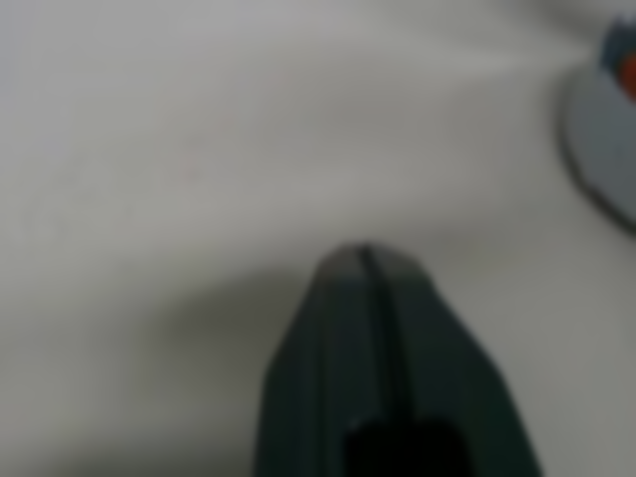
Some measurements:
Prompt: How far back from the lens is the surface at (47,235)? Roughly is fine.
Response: 0.12 m.

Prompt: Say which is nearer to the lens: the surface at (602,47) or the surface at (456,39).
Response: The surface at (602,47).

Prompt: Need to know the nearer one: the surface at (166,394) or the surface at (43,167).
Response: The surface at (166,394).

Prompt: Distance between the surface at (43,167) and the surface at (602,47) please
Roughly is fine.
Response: 0.15 m.

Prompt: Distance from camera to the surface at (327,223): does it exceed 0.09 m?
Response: Yes.

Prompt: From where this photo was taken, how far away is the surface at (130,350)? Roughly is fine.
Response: 0.10 m.

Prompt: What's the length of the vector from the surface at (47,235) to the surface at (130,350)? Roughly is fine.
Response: 0.04 m.

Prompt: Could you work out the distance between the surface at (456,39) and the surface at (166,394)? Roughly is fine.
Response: 0.15 m.

